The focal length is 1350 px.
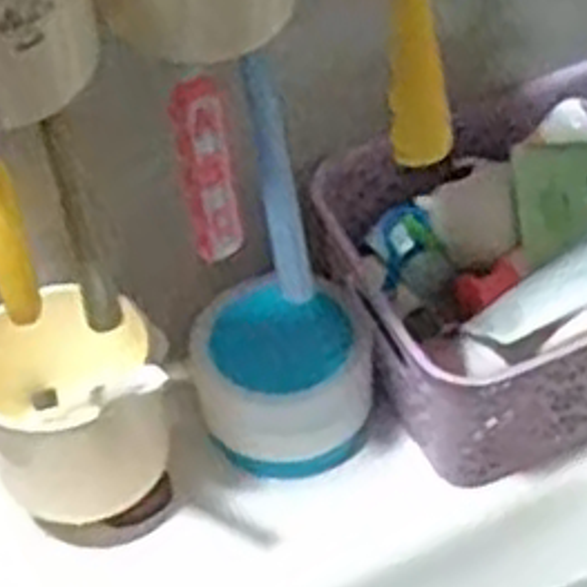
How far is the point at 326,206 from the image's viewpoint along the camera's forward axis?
712 mm

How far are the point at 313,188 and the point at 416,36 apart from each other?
0.669ft

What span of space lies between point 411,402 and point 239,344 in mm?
99

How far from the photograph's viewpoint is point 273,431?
66.6 centimetres

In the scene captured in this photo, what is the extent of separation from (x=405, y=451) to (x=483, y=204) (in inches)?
5.26

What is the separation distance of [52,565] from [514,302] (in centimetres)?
31.1

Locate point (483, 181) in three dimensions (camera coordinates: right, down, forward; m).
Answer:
(0.097, -0.057, 0.685)

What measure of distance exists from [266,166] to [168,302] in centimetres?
15.0

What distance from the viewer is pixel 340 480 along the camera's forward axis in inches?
27.61

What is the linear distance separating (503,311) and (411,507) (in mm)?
118

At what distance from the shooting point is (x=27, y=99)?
42.8 centimetres

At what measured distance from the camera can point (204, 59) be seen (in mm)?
469

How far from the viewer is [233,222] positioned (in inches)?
20.54

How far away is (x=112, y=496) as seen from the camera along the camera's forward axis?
65.2 centimetres

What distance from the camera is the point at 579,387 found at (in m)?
0.647

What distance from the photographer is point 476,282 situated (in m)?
0.680

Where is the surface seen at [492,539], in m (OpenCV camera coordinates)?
(0.101, 0.124, 0.681)

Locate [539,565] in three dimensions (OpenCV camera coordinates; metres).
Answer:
(0.126, 0.140, 0.692)
